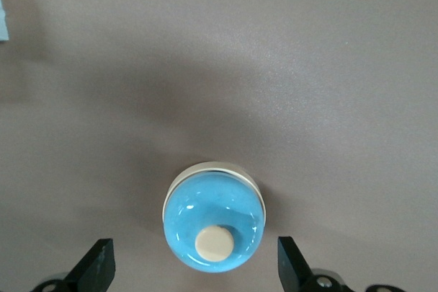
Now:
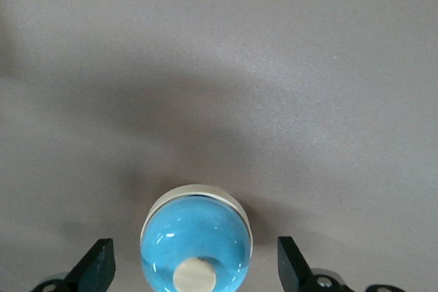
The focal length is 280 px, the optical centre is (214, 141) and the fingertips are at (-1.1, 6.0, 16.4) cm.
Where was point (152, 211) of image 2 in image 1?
[172, 186]
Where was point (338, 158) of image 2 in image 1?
[347, 138]
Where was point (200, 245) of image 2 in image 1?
[219, 214]
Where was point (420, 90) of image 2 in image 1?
[427, 74]
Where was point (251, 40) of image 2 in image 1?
[267, 26]
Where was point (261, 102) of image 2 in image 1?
[276, 85]
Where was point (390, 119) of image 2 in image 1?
[398, 102]
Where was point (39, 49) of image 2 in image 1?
[70, 35]
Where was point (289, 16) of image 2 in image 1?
[304, 4]
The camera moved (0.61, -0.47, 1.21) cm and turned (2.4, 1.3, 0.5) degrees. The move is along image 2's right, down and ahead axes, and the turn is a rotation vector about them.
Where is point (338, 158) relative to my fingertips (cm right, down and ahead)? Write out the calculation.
Same point in image 1: (347, 138)
Lens distortion: small
With the camera's turn undone = (347, 138) rotated by (-2.4, -1.3, -0.5) degrees = (339, 149)
Disparity in y = 149 − 158 = -9 px, too small to triangulate
Depth ≈ 15.8 cm
Right of the camera = (x − centre x) × depth ÷ focal length = (338 − 214) × 15.8 ÷ 280 = 7.0 cm
Down from the camera = (y − centre y) × depth ÷ focal length = (158 − 141) × 15.8 ÷ 280 = 1.0 cm
From the fingertips = (right, down, depth) − fingertips = (7.0, 1.0, 15.8) − (-1.1, 6.0, 16.4) = (8.1, -5.0, -0.6) cm
Between the fingers? no
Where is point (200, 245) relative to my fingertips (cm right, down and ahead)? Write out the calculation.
Same point in image 1: (219, 214)
Lens distortion: small
With the camera's turn undone = (219, 214) rotated by (-2.4, -1.3, -0.5) degrees = (213, 227)
Disparity in y = 227 − 245 = -18 px
Pixels from centre = 227 − 141 = 86 px
Depth = (focal length × move down − pixels from centre × move ahead) ÷ disparity = (280 × (-0.47) − 86 × 1.21) ÷ (-18) = (-131.6 − 104.06) ÷ (-18) = -235.66 ÷ (-18) = 13.1 cm
Right of the camera = (x − centre x) × depth ÷ focal length = (200 − 214) × 13.1 ÷ 280 = -0.7 cm
Down from the camera = (y − centre y) × depth ÷ focal length = (245 − 141) × 13.1 ÷ 280 = 4.9 cm
From the fingertips = (right, down, depth) − fingertips = (-0.7, 4.9, 13.1) − (-1.1, 6.0, 16.4) = (0.4, -1.1, -3.3) cm
Between the fingers? maybe
